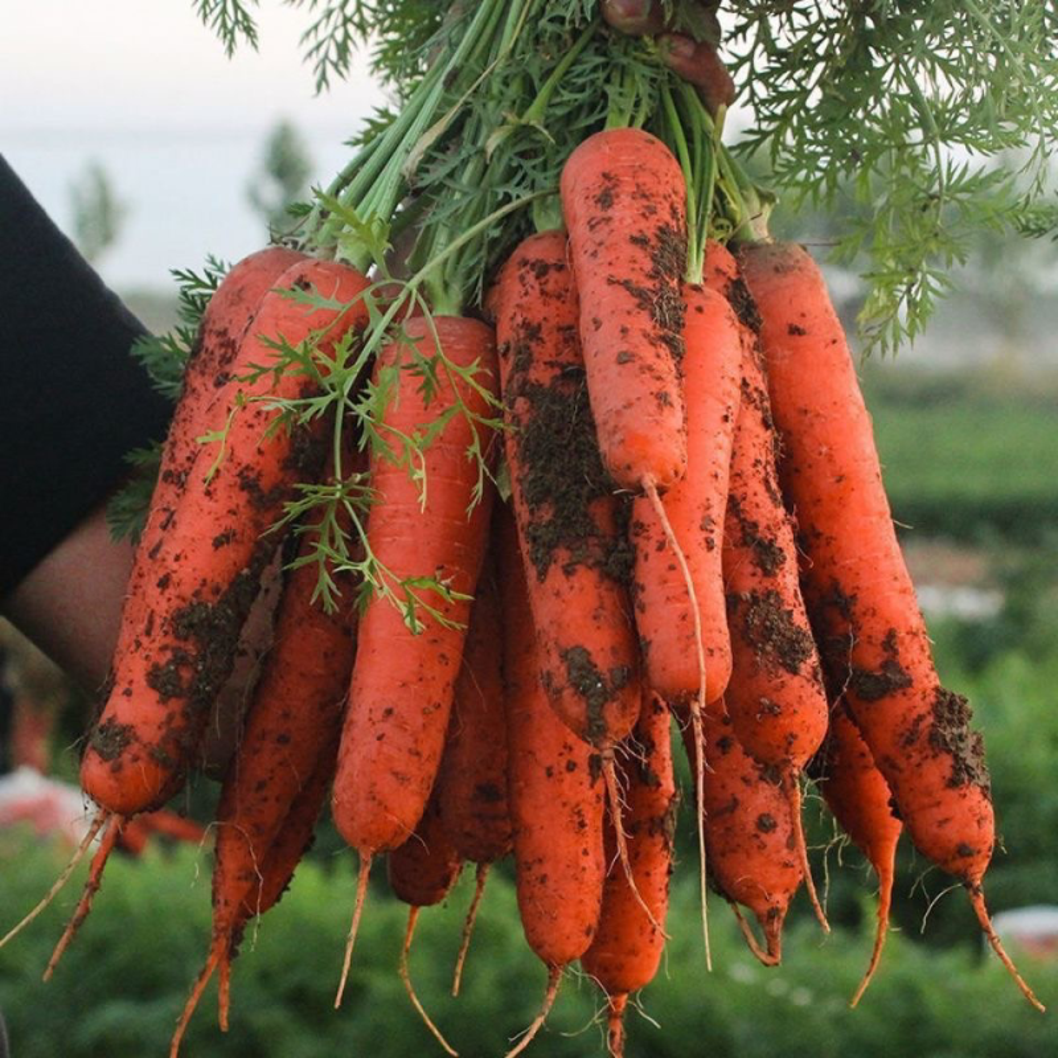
Which has the bigger maximum extent, the carrot root tip @ x=86, y=892 or the carrot @ x=868, y=577?
=> carrot
What depth does the camera see the carrot root tip @ x=86, y=892 at, in millimeters? Just the number.
=> 660
Find the distance between the carrot @ x=868, y=577 and the camera. Give it in millimeters. Just the number.
=> 669
How much is the distance from the carrot root tip @ x=86, y=892 to the carrot @ x=868, y=577, in millimeters? Just the number.
=> 254
